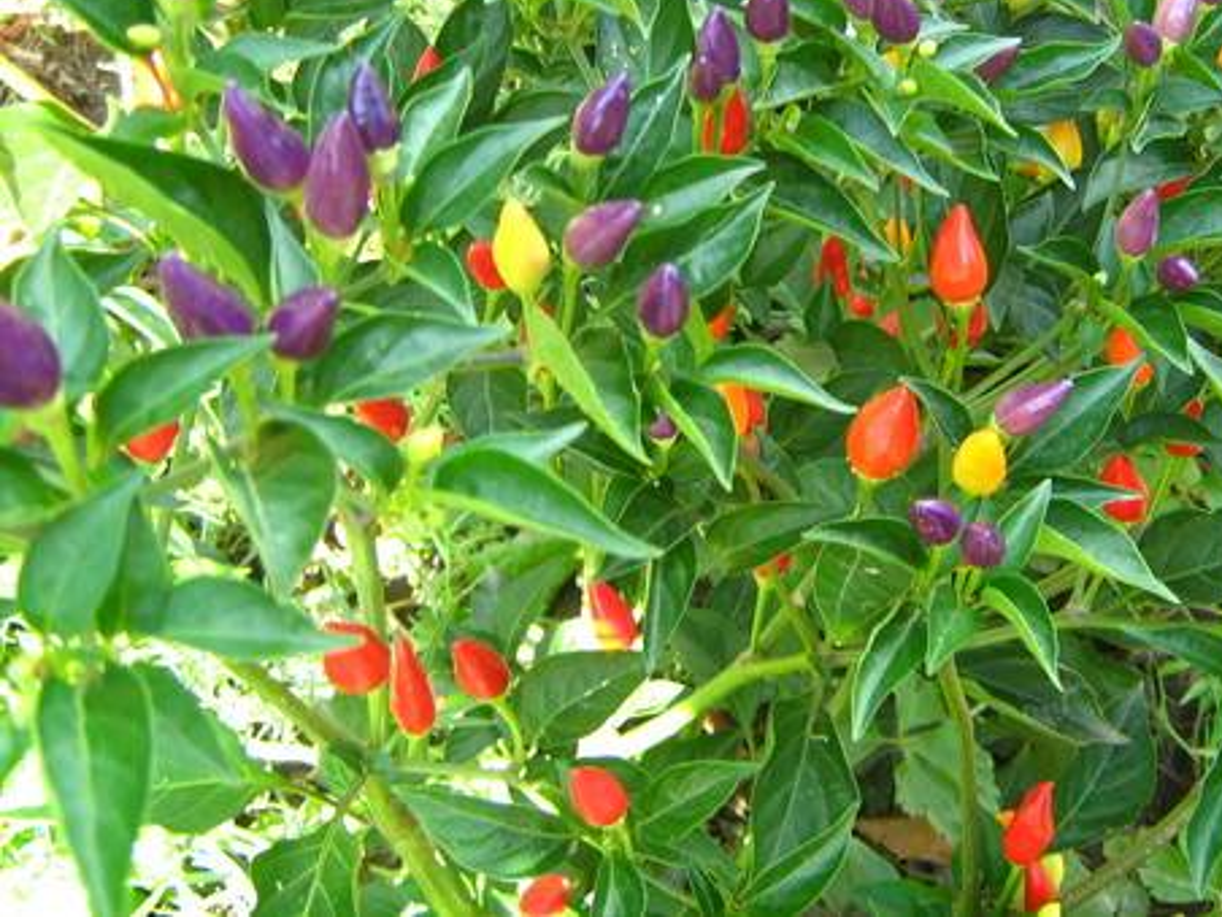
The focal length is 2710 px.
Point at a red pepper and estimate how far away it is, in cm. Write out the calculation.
Position in the image: (409, 691)
Edges: (401, 637), (417, 734)
Size in pixels = √((417 − 401)² + (734 − 637)²) = 98 px
Physical size ≈ 2.3 cm
Distance = focal length × physical size ÷ size in pixels = 2710 × 2.3 ÷ 98 = 63.6 cm
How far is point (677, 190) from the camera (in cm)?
58.9
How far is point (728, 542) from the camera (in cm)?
65.3
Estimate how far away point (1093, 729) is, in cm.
76.4
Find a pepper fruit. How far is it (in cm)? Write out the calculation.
Position in the image: (958, 258)
Edges: (958, 204), (958, 301)
Size in pixels = 301 − 204 = 97 px
Physical size ≈ 2.3 cm
Distance = focal length × physical size ÷ size in pixels = 2710 × 2.3 ÷ 97 = 64.3 cm
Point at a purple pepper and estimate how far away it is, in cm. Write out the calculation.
Position in the image: (336, 179)
Edges: (336, 239), (341, 112)
Size in pixels = √((341 − 336)² + (239 − 112)²) = 127 px
Physical size ≈ 2.5 cm
Distance = focal length × physical size ÷ size in pixels = 2710 × 2.5 ÷ 127 = 53.3 cm
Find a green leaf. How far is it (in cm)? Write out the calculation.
Position in the image: (531, 501)
Edges: (436, 466), (658, 553)
Size in pixels = √((658 − 436)² + (553 − 466)²) = 238 px
Physical size ≈ 4.6 cm
Distance = focal length × physical size ÷ size in pixels = 2710 × 4.6 ÷ 238 = 52.4 cm
